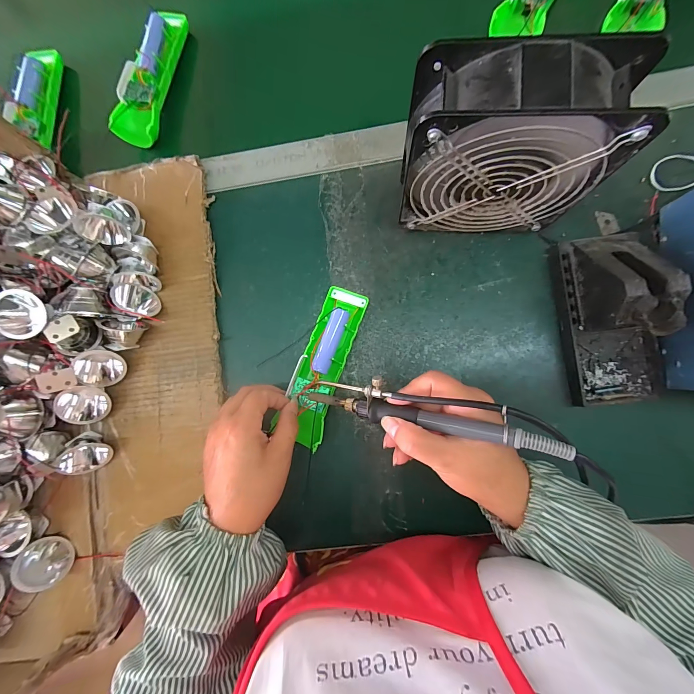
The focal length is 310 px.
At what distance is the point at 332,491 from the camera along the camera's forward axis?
0.321 metres

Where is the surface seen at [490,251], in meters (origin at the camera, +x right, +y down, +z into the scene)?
(0.150, -0.100, 0.326)

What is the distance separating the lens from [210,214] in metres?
0.355

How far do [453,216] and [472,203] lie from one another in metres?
0.027

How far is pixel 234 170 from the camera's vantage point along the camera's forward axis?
35.5 centimetres

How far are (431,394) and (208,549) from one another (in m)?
0.193

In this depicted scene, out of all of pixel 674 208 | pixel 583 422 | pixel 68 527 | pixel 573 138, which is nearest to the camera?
pixel 573 138

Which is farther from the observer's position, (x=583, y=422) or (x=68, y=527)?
(x=583, y=422)

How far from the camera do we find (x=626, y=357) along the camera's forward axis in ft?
0.996

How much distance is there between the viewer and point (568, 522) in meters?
0.209

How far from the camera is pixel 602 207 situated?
322 millimetres

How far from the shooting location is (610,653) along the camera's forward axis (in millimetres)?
167

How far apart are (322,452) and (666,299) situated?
32.2 centimetres

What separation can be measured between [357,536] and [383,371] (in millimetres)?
168

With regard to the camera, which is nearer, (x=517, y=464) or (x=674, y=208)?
(x=517, y=464)

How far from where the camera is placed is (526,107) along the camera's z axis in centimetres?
18.2

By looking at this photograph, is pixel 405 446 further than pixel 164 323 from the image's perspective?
No

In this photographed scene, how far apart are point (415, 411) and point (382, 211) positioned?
0.729 feet

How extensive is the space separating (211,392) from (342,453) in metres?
0.153

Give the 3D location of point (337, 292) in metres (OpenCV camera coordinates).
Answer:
(-0.009, -0.057, 0.324)

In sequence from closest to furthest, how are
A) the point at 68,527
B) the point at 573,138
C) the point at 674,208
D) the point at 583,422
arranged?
the point at 573,138 < the point at 674,208 < the point at 68,527 < the point at 583,422

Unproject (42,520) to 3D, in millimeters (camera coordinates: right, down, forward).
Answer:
(-316, 180, 323)

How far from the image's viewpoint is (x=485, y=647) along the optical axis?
0.182 meters
